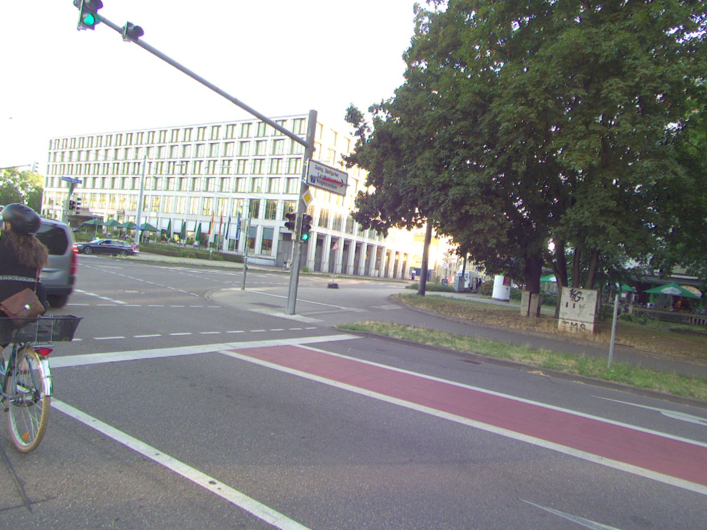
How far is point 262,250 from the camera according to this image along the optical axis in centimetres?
7309

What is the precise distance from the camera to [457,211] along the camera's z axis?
14.4m

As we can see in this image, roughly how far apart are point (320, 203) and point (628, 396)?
66512 mm

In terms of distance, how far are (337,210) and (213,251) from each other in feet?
69.8

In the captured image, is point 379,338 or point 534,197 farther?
point 534,197

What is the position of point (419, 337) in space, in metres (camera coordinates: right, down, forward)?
(1.80, 1.89, 12.14)

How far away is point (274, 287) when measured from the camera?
25.4 meters

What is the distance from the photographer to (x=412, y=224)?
18437mm

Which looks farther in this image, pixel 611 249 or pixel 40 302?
pixel 611 249

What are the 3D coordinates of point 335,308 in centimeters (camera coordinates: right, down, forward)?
(-72, 163, 1775)

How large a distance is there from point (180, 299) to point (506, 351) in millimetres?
10629

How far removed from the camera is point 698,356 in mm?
13038

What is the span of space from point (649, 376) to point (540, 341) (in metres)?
4.74

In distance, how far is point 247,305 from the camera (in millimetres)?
16228

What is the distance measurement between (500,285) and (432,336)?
2556cm

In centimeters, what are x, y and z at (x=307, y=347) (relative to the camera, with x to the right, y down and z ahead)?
(-94, 162, 928)

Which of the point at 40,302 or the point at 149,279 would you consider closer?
the point at 40,302

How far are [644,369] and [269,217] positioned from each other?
2589 inches

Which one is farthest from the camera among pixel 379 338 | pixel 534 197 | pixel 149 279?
pixel 149 279

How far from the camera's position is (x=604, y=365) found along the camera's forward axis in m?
9.55

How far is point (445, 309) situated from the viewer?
19.6 metres

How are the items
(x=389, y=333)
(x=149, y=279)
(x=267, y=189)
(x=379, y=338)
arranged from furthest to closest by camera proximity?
1. (x=267, y=189)
2. (x=149, y=279)
3. (x=389, y=333)
4. (x=379, y=338)

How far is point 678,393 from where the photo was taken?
837 centimetres
